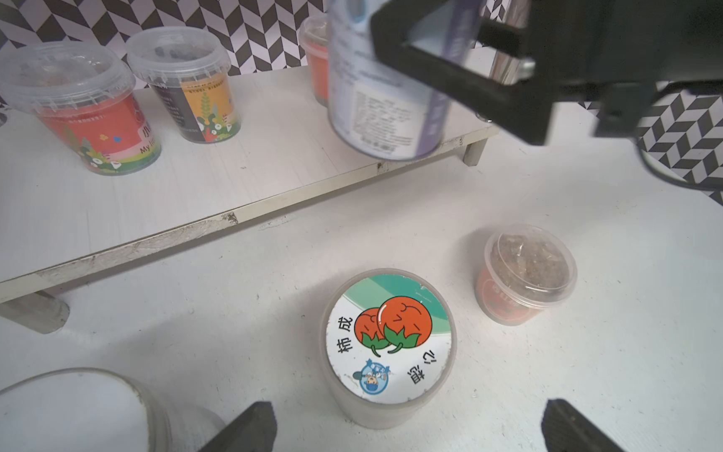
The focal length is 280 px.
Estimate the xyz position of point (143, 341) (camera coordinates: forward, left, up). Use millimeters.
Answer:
(245, 175, -89)

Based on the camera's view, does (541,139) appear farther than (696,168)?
No

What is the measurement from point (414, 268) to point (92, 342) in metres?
0.28

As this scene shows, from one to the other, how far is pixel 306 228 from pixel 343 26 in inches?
8.19

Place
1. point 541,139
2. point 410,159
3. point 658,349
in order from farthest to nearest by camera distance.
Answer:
point 658,349, point 410,159, point 541,139

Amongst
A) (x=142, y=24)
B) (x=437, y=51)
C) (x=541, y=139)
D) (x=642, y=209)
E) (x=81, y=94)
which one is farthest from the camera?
(x=142, y=24)

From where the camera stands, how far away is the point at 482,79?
111 millimetres

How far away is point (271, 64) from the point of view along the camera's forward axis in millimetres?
521

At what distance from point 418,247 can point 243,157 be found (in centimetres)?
19.4

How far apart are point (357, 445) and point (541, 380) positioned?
166mm

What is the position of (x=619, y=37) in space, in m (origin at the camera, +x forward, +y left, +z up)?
(0.079, -0.077, 0.053)

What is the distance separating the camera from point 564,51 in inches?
3.32

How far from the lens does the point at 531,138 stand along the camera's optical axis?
10.4 cm

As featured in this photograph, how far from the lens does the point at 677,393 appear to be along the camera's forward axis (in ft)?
0.70

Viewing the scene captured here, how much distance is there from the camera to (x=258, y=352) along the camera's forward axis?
23.9 centimetres

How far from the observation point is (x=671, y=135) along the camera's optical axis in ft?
1.53

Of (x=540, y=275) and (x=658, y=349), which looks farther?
(x=658, y=349)

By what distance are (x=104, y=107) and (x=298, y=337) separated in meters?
0.21

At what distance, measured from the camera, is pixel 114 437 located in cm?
12.5

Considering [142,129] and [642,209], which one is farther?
[642,209]

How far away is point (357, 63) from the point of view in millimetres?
144

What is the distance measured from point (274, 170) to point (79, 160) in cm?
15.7

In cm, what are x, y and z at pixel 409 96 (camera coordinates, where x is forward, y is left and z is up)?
(14.4, -2.5, 6.1)
